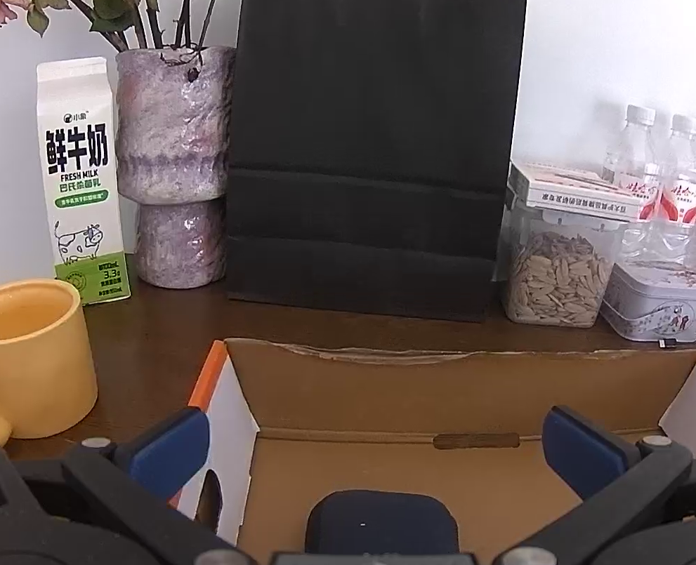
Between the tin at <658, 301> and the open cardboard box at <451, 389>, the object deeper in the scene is the tin.
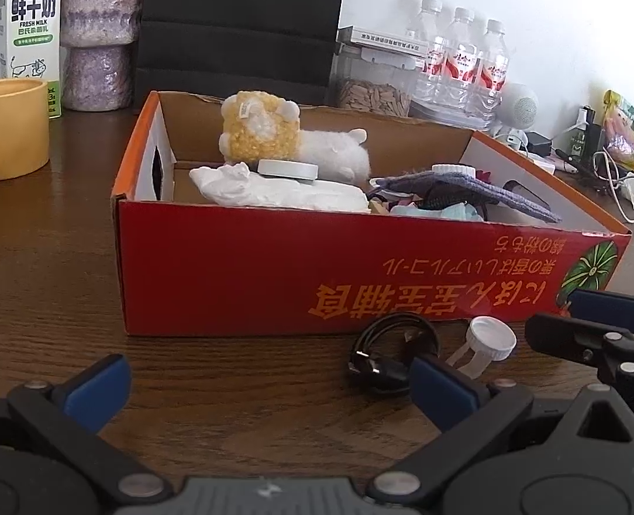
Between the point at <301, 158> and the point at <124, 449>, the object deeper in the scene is the point at <301, 158>.
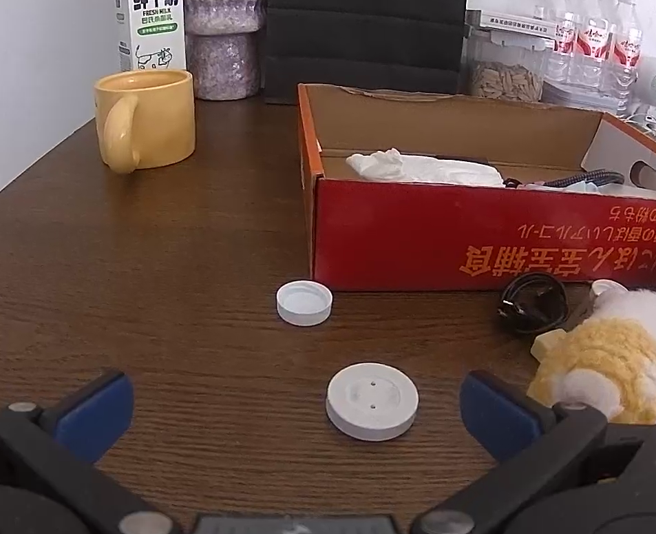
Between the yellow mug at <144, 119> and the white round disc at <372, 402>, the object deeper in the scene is the yellow mug.
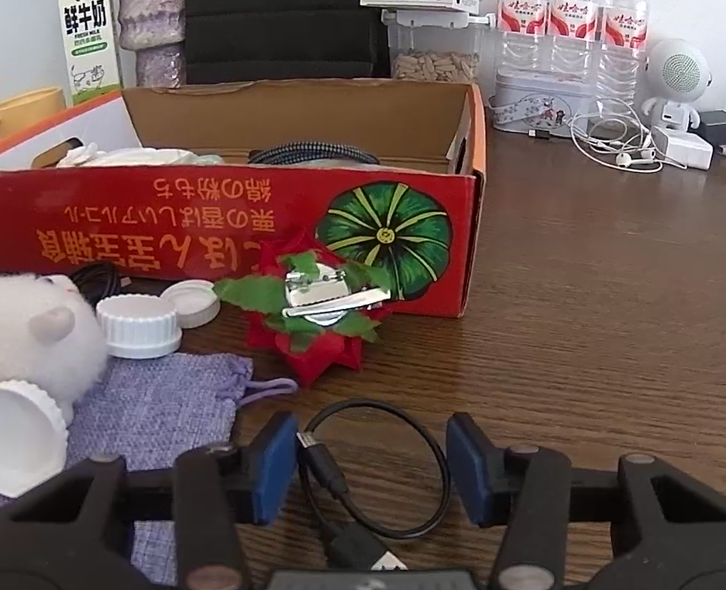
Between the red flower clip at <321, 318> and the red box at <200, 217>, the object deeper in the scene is the red box.
